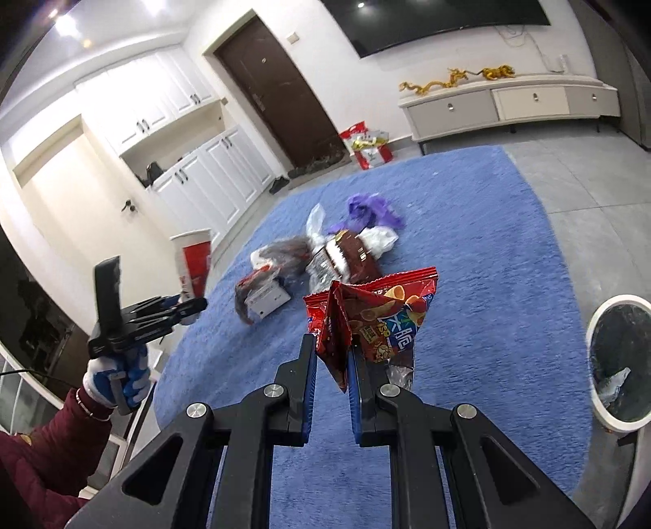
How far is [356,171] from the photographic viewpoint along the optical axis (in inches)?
75.89

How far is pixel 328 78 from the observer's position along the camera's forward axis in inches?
59.04

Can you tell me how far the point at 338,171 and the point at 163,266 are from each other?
1.757m

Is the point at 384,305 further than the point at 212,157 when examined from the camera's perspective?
No

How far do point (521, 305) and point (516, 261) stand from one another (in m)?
0.052

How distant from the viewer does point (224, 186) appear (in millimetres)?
2228

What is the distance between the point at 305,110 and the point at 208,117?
1.139 metres

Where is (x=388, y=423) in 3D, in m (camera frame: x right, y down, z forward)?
(0.017, 0.044, 0.065)

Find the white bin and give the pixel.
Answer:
(619, 366)

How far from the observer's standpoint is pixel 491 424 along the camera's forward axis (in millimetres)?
54

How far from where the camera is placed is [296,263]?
12.40 inches

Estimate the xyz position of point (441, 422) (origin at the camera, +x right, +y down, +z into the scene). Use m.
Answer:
(0.034, 0.045, 0.063)

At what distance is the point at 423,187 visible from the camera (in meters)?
0.358

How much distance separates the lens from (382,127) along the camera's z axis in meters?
1.715

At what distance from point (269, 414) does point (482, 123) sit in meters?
1.829

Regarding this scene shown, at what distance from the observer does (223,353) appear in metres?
0.334

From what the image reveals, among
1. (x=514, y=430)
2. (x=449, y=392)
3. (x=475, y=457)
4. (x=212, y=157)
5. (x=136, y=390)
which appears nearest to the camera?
(x=475, y=457)

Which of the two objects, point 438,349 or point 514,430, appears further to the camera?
point 438,349
